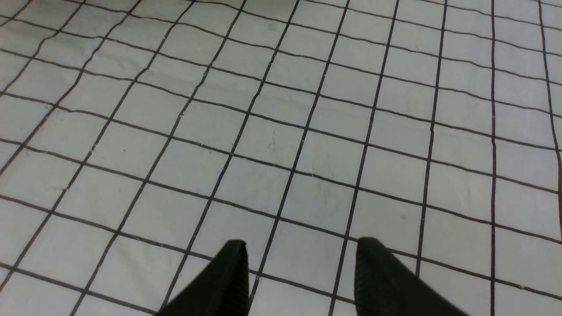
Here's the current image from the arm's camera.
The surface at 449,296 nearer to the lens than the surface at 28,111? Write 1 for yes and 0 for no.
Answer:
1
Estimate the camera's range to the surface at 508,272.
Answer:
Around 26.6 cm
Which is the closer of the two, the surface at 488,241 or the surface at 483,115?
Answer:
The surface at 488,241
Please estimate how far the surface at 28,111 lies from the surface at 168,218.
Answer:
Around 14.7 cm
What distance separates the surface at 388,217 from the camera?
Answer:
Around 28.2 cm
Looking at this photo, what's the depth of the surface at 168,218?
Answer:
Around 27.1 cm
